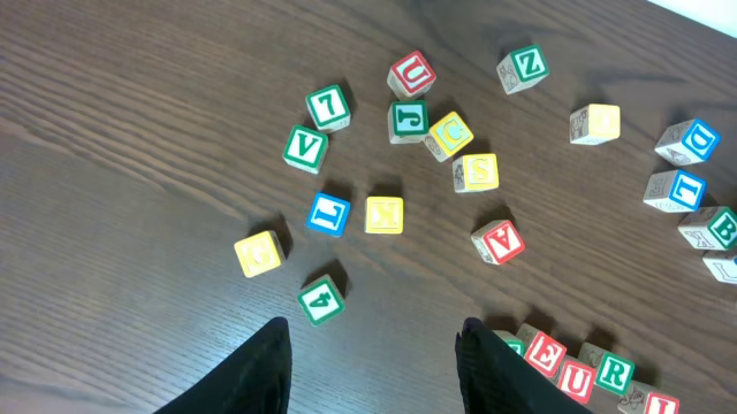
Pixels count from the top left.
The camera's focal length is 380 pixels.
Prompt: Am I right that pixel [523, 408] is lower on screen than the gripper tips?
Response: Yes.

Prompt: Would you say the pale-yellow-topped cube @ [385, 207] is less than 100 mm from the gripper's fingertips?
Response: no

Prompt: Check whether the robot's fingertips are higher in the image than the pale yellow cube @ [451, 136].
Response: No.

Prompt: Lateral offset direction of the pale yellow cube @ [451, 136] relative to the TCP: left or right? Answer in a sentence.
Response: The lateral correction needed for the pale yellow cube @ [451, 136] is to the right.

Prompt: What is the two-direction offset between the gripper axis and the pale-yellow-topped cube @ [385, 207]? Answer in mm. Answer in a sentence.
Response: To line the gripper up with the pale-yellow-topped cube @ [385, 207] in its own frame, it should move 12 mm right and 65 mm down.

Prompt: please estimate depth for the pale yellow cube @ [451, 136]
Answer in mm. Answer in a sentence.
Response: In camera coordinates, the pale yellow cube @ [451, 136] has a depth of 321 mm.

